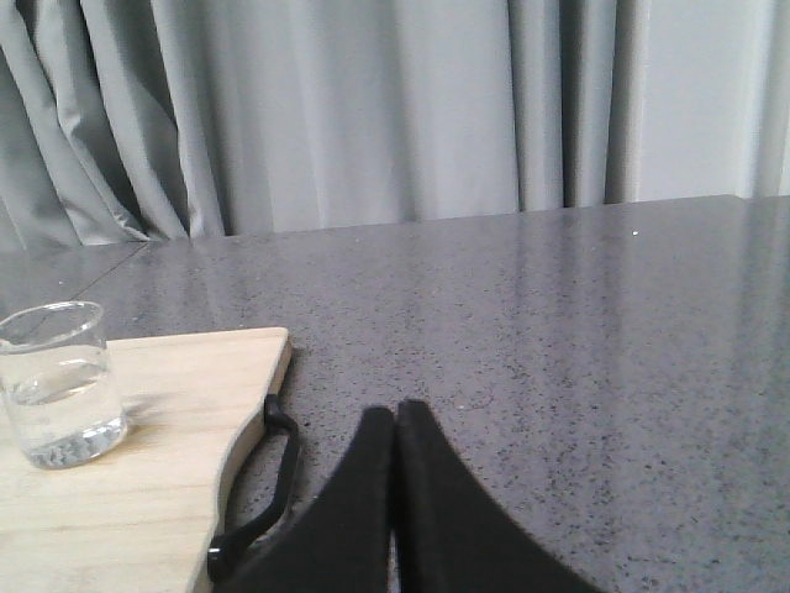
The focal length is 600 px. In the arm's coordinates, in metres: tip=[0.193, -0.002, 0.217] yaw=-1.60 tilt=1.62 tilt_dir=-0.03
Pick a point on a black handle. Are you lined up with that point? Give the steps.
Black handle: pixel (228, 546)
Spot straight below the gripper: below the image
Offset right in the image ≈ -0.073 m
Offset up in the image ≈ 0.083 m
Image right, in the arm's axes = (cos(yaw), sin(yaw)) = (cos(-1.60), sin(-1.60)) = (-0.029, -1.000)
Image up, in the arm's axes = (-sin(yaw), cos(yaw)) = (1.000, -0.029)
Move = offset right × image right + offset up × image up = -0.073 × (-0.029, -1.000) + 0.083 × (1.000, -0.029) = (0.085, 0.071) m
Target = tip + move = (0.193, -0.002) + (0.085, 0.071) = (0.278, 0.069) m
Length of the move = √(0.085² + 0.071²) = 0.111 m
Lined up (within 0.02 m)? 0.111 ≥ 0.02, so no
